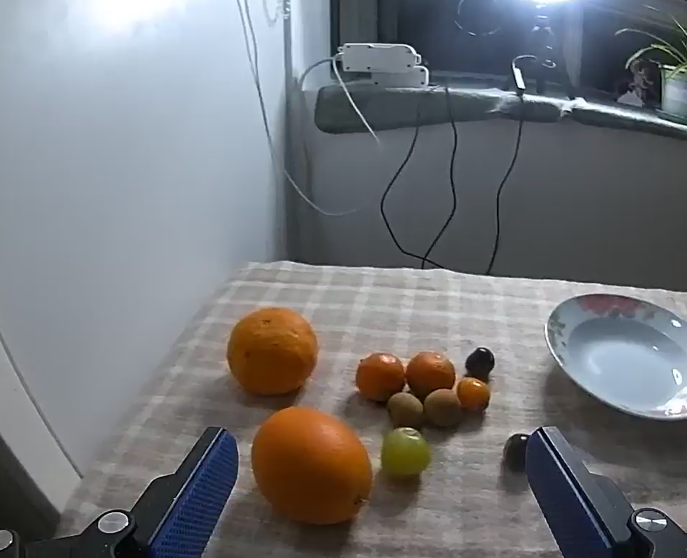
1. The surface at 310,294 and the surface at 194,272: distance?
Close to 5.2in.
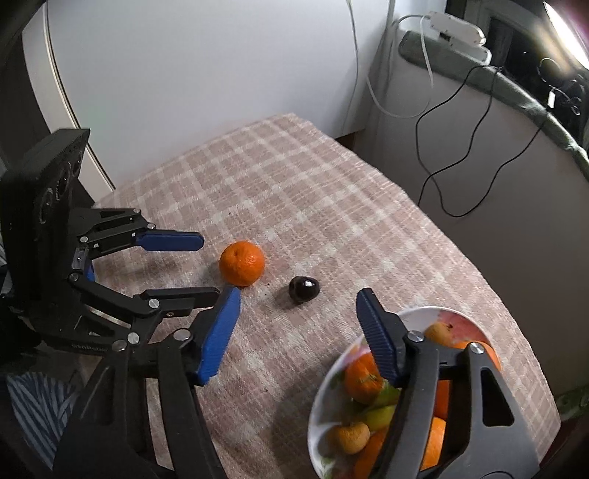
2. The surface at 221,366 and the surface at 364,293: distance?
Close to 5.2in.
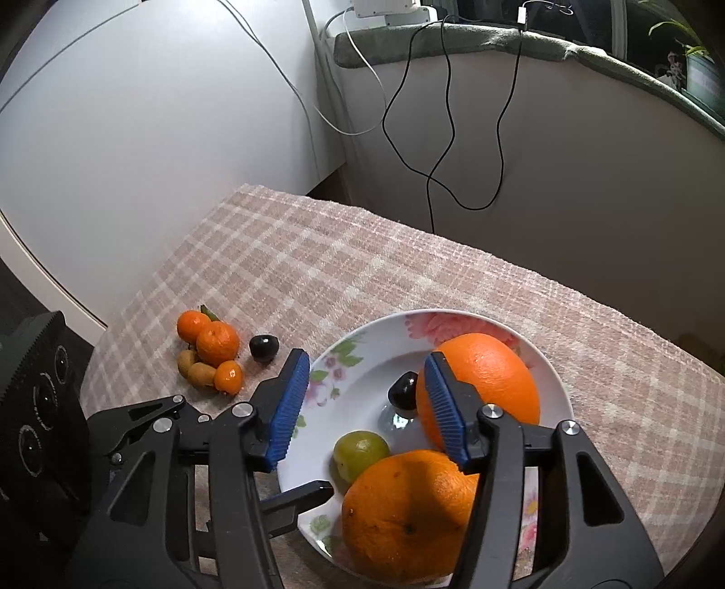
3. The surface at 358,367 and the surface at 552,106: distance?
Close to 17.3in.
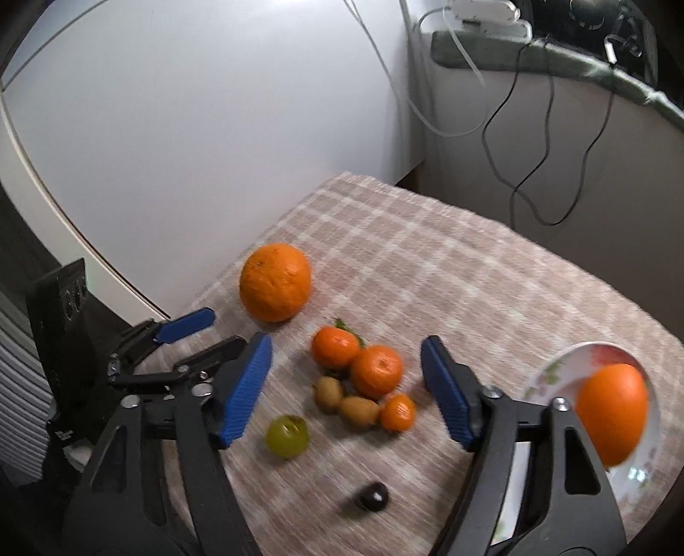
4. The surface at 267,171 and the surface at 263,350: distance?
Close to 11.4in.
